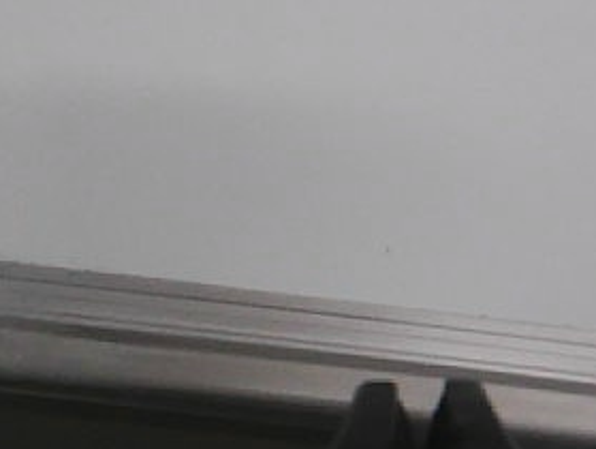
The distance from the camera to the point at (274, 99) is 19.4 cm.
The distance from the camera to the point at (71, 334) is 19.1 cm.
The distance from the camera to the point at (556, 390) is 18.0 cm.
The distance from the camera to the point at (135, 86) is 19.7 cm.
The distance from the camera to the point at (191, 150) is 19.4 cm.
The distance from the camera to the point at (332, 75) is 19.3 cm.
